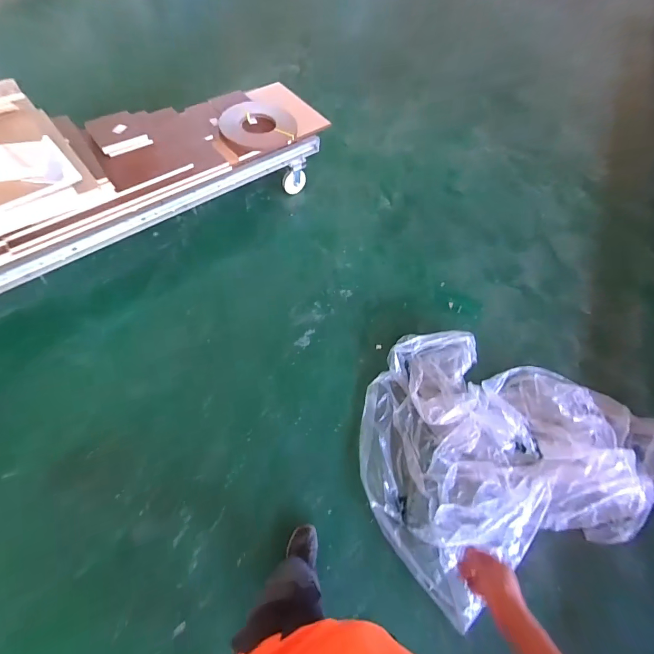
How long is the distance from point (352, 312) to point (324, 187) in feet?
3.365

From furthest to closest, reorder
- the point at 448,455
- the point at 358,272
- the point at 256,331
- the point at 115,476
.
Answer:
the point at 358,272, the point at 256,331, the point at 448,455, the point at 115,476

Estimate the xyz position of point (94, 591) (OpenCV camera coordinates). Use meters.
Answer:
(-0.749, 0.850, 1.185)

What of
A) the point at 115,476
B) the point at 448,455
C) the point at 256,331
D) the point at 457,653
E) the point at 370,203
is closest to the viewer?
the point at 457,653

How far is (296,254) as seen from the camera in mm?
1994

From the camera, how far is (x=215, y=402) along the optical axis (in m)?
1.573

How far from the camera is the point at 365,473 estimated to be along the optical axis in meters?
1.490

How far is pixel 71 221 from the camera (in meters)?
1.514

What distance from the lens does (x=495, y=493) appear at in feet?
4.702

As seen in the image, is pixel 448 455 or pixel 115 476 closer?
pixel 115 476

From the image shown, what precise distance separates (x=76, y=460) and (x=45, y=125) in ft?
4.416

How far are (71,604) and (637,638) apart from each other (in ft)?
6.455

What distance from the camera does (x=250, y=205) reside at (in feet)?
7.599

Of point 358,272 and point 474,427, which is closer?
point 474,427

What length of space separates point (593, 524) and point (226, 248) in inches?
81.20

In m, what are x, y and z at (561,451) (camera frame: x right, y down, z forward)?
(0.973, 0.518, 1.551)

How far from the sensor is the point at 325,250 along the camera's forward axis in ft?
6.691

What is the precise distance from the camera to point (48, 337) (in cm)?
183.6

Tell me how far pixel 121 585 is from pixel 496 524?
1.295m

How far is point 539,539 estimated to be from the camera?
141.0 cm

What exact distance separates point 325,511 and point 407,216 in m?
1.851

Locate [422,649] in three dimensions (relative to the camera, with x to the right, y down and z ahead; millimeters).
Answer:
(325, 1090, 1246)

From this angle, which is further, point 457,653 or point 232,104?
point 232,104
